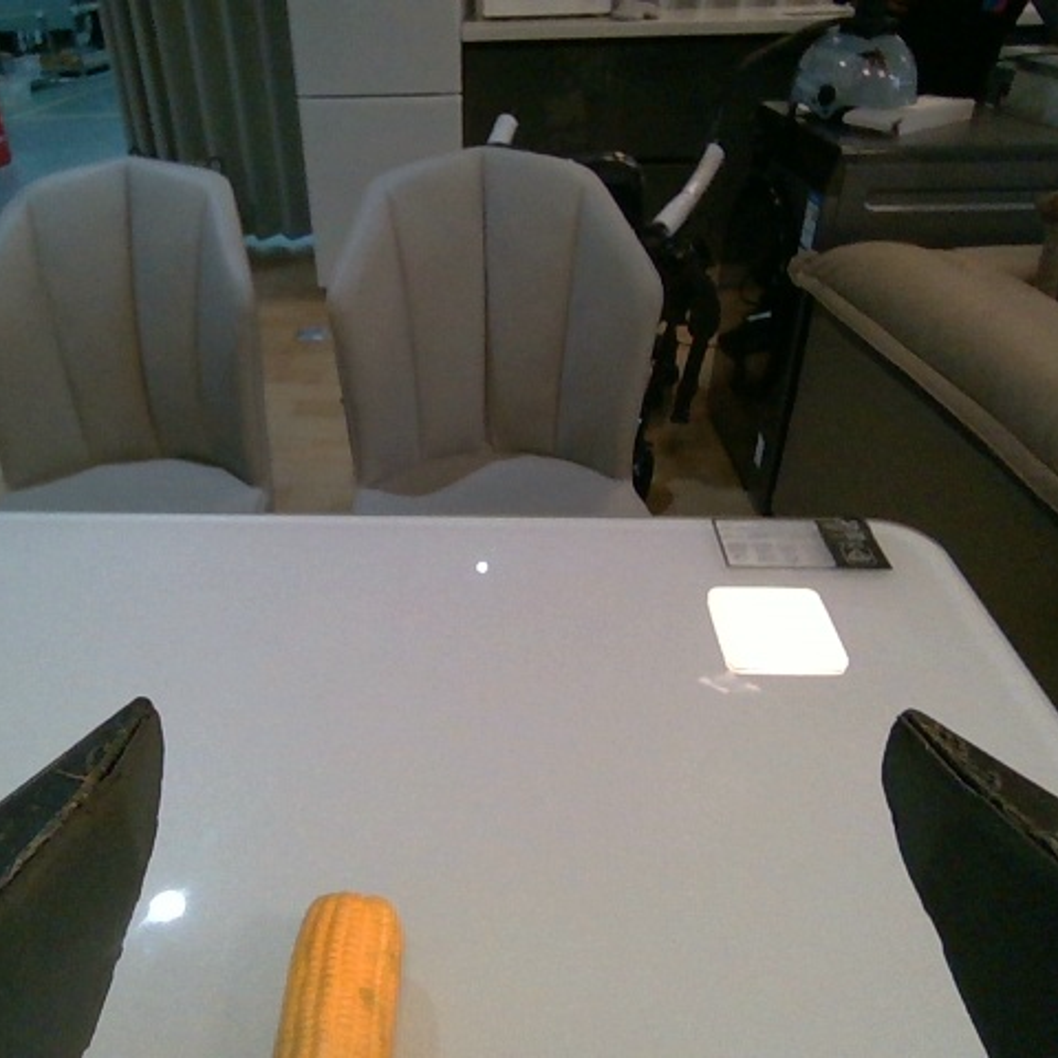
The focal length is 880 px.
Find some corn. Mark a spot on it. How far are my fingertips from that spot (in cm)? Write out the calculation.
Where the fingertips would meet: pixel (519, 736), depth ~ 10.0 cm
Corn: pixel (342, 979), depth ~ 36.2 cm
Ahead = object depth - fingertip depth = 36.2 - 10.0 = 26.2 cm
Right of the fingertips ~ -5.3 cm
Down from the fingertips ~ 16.0 cm
Total distance = sqrt(ahead**2 + right**2 + down**2) = sqrt(26.2**2 + (-5.3)**2 + 16.0**2) = 31.2 cm
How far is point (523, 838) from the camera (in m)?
0.51
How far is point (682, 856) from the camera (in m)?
0.49
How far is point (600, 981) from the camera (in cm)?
42.9
